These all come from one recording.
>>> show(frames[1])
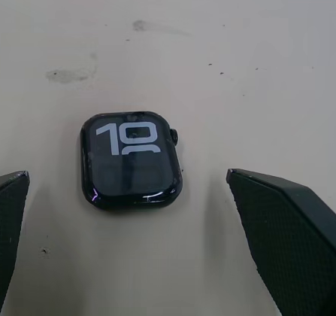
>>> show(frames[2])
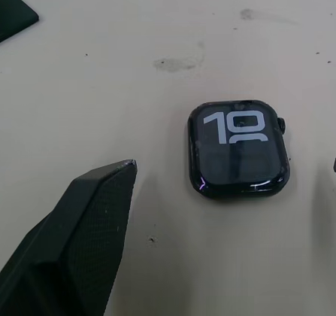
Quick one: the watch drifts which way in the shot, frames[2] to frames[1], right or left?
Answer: left
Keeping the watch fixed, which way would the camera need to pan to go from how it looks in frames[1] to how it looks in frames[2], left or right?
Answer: left
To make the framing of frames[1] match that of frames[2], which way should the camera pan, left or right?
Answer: left
